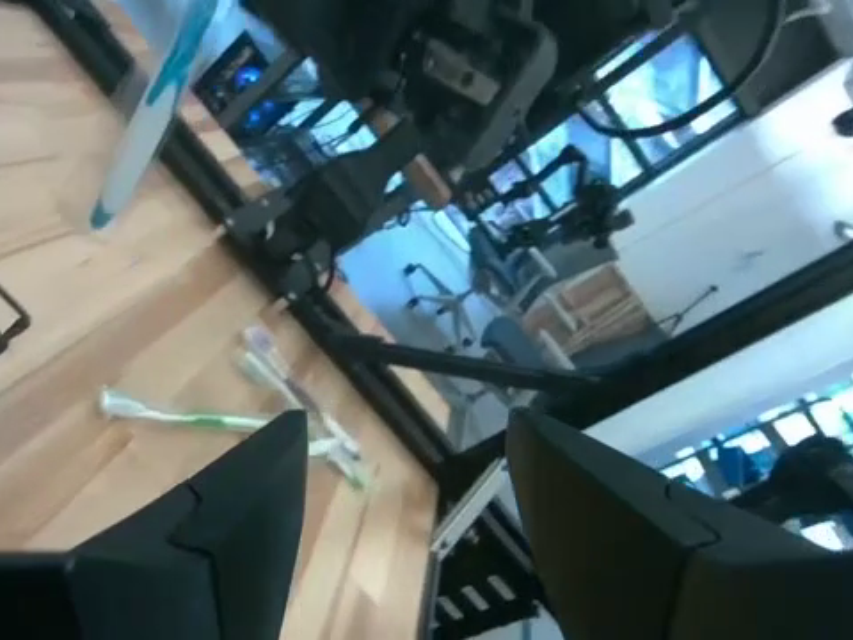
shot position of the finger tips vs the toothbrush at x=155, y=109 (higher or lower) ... lower
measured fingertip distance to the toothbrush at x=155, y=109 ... 18 cm
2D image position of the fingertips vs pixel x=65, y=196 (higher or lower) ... lower
